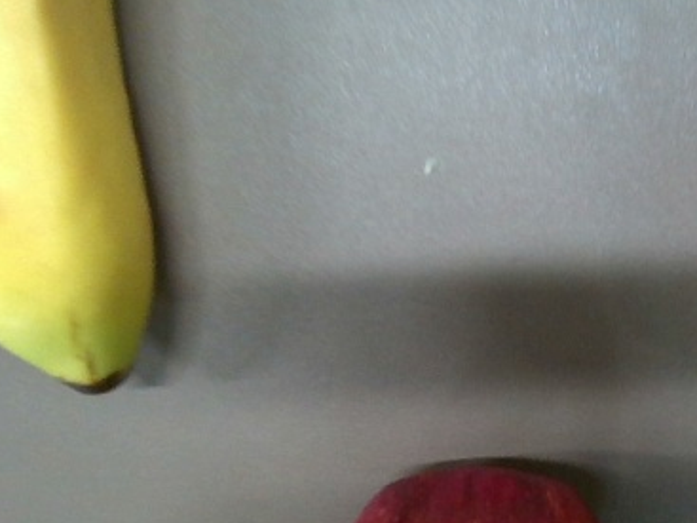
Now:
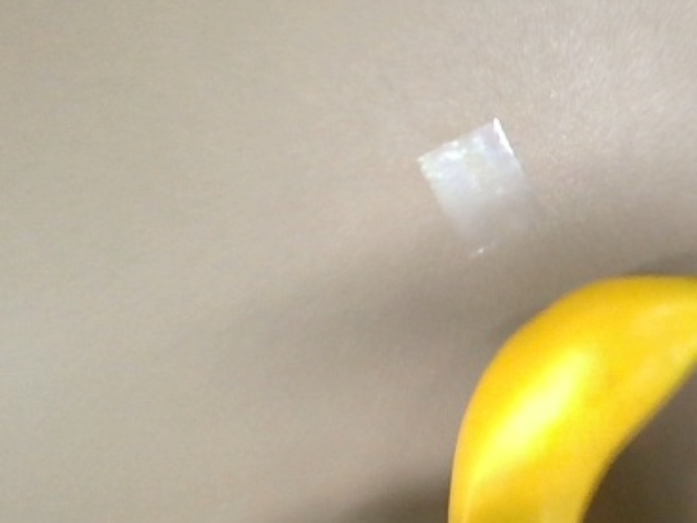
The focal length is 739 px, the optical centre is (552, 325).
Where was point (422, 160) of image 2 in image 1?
out of view
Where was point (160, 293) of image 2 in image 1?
out of view
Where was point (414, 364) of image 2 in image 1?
out of view
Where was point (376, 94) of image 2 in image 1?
out of view
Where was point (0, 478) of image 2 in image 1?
out of view
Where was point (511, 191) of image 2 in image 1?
out of view
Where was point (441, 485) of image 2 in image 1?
out of view
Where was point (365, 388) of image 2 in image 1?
out of view
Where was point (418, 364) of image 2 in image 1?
out of view
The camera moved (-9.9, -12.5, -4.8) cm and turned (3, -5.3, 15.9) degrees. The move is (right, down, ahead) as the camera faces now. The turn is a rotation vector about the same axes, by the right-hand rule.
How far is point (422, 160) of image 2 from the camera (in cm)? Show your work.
Match in image 1: out of view, so can't triangulate
Estimated depth ~ 19.4 cm
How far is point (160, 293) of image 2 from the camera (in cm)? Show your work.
Match in image 1: out of view, so can't triangulate
Estimated depth ~ 20.3 cm
